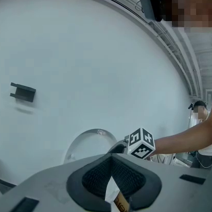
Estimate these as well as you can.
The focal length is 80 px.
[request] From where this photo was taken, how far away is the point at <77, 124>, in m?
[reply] 0.563 m
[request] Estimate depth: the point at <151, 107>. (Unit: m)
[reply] 0.919 m
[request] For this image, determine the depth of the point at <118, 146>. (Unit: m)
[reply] 0.300 m
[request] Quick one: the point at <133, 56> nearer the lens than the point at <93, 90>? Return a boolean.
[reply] false
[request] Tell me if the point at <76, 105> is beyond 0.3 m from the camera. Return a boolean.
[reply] true
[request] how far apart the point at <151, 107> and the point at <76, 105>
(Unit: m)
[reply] 0.883 m
